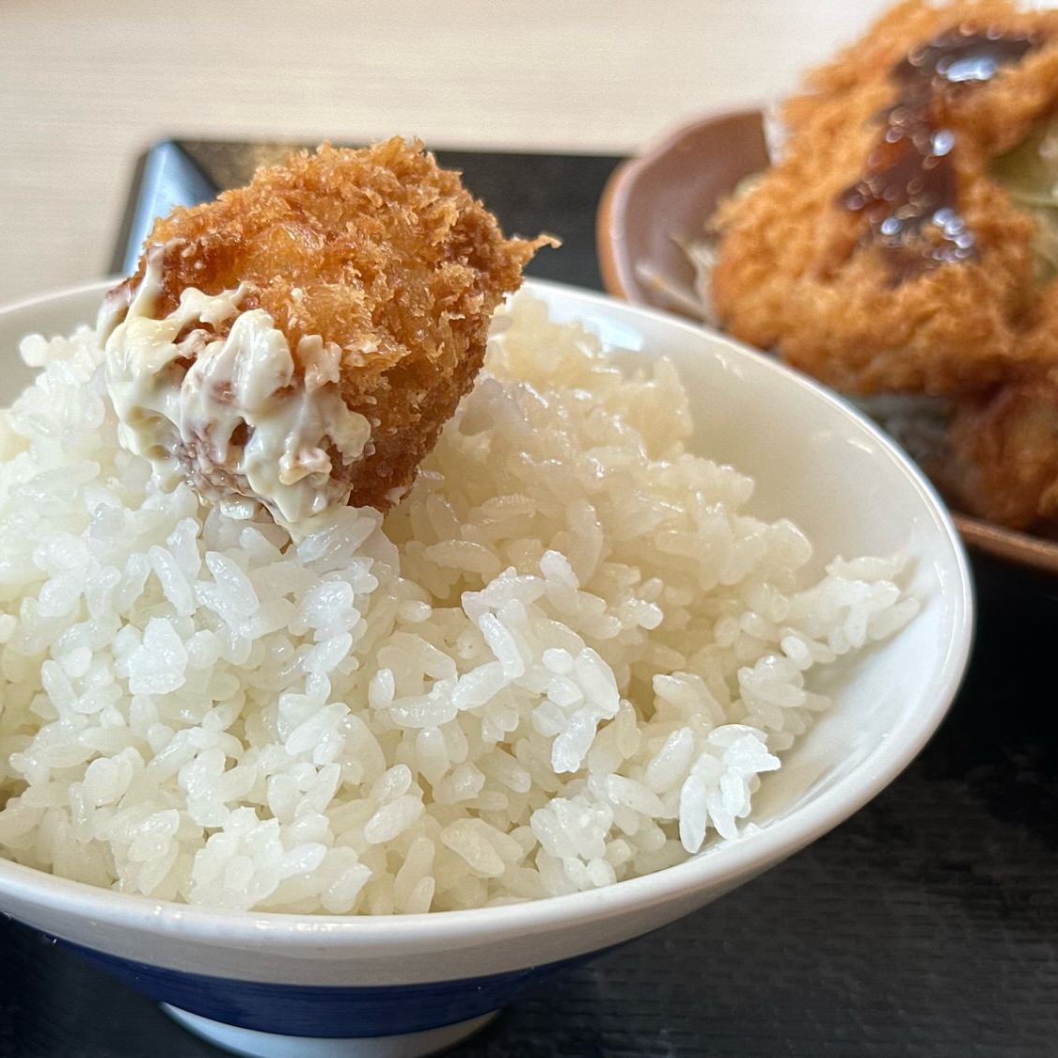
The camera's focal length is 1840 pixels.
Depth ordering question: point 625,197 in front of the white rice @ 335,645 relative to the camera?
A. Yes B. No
B
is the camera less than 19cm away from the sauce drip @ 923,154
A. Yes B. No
B
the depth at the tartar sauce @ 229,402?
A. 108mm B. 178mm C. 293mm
B
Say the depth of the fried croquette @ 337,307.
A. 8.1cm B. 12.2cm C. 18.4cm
C
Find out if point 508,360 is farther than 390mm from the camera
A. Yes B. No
B
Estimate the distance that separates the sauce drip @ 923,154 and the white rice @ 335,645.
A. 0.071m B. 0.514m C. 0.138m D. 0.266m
C
